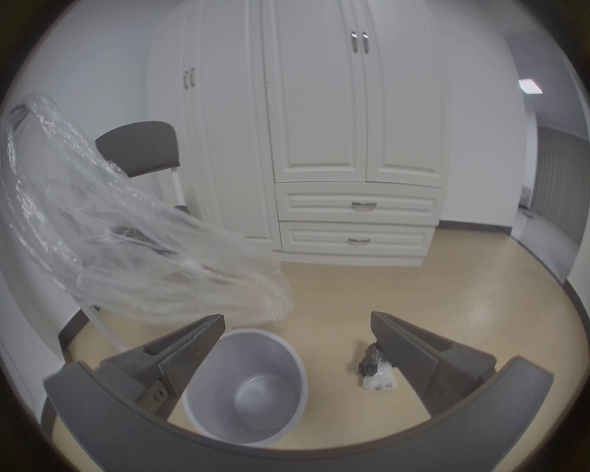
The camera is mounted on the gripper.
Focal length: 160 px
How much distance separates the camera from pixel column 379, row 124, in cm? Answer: The camera sees pixel column 379, row 124 at a depth of 50.4 cm.
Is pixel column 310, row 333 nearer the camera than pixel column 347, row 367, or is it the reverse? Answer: Pixel column 310, row 333 and pixel column 347, row 367 differ in depth, and the closer of them is pixel column 347, row 367.
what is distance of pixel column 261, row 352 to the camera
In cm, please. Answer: Pixel column 261, row 352 sits 31.9 cm from the camera.
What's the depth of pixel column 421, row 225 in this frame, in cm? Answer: Looking through the camera, pixel column 421, row 225 is about 64.8 cm away.
